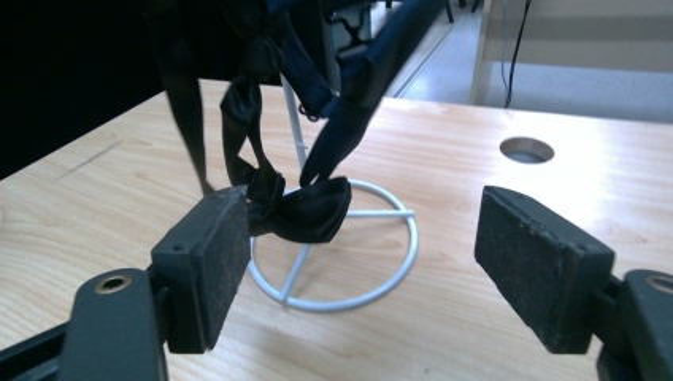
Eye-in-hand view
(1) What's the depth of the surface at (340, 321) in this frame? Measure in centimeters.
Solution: 22.3
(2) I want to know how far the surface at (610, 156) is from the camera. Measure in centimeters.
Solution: 32.2
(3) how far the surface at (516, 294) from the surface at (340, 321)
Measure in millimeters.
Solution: 154
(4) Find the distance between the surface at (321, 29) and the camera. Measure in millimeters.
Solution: 1392
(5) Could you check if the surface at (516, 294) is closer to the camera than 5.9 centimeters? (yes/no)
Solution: No
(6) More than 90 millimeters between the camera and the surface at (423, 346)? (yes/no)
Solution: Yes
